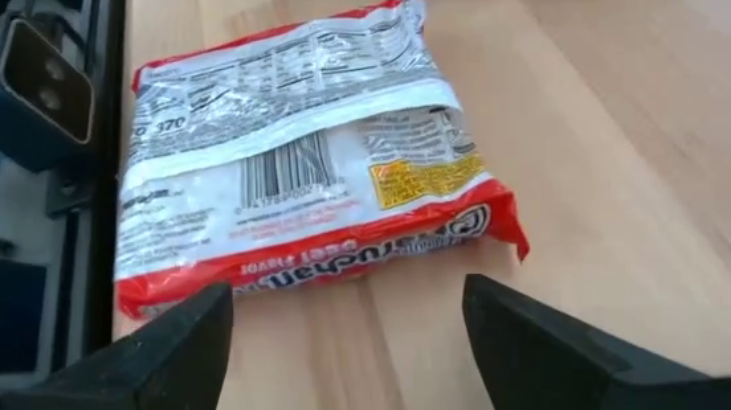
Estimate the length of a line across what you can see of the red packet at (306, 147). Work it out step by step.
Actual size ≈ 11.0 cm
Edges: (124, 177), (463, 123)
Size in pixels = √((463 − 124)² + (177 − 123)²) = 343 px
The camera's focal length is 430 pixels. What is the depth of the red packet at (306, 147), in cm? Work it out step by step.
Depth = focal length × actual size / size in pixels = 430 × 11.0 / 343 = 13.8 cm
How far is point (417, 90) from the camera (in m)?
0.132
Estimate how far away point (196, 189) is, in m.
0.135
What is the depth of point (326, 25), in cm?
16.2
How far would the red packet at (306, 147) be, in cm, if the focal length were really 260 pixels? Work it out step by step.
Depth = focal length × actual size / size in pixels = 260 × 11.0 / 343 = 8.3 cm
